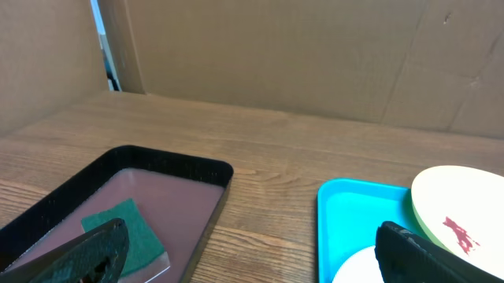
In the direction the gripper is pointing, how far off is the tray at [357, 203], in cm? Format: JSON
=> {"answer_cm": 20.6}
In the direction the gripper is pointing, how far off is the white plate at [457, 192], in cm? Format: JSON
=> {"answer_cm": 21.5}
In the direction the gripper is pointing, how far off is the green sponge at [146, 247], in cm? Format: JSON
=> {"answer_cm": 10.3}
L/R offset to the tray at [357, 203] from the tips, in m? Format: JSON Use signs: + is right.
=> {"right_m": 0.144}
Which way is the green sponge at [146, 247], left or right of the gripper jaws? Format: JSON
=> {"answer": "left"}
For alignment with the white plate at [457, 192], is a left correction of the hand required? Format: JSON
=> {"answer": false}
